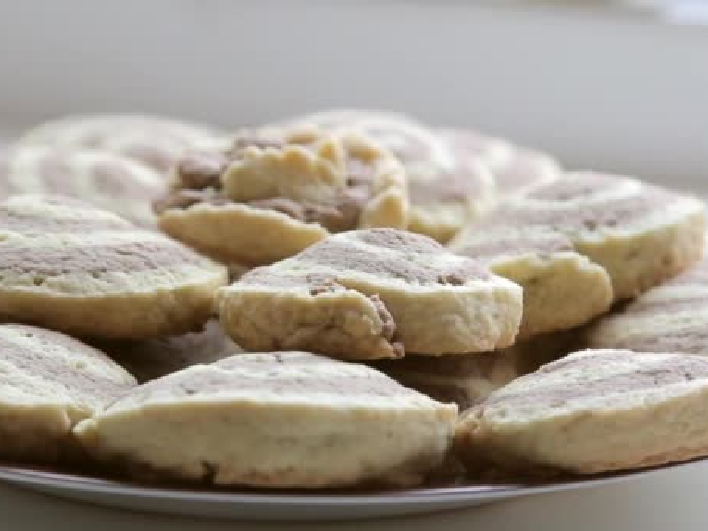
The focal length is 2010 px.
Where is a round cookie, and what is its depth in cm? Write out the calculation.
Position in the image: (274, 424)
Endpoints: (78, 427), (451, 427)
Size in pixels = 451 - 78 = 373 px
Real size ≈ 6.3 cm
Depth = focal length × real size / size in pixels = 2010 × 6.3 / 373 = 33.9 cm
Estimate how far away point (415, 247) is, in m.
0.382
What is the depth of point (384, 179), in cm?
43.0
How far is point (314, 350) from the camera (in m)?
0.363
